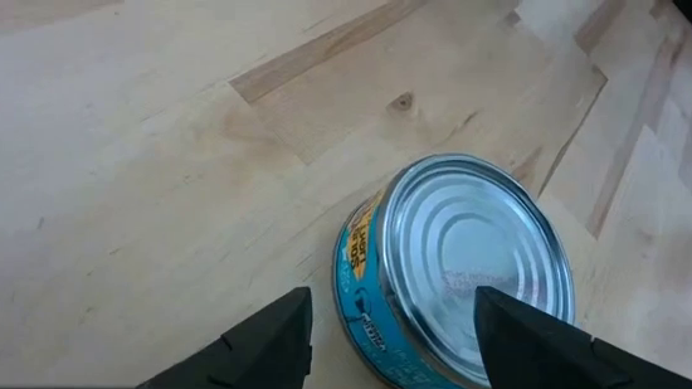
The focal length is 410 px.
**Question:** How far forward is the tin can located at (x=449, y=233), measured from the fingertips along where the gripper points? Roughly is fine.
**Answer:** About 1 inch.

**Question:** can u tell if the tin can is left or right of gripper
**Answer:** Right.

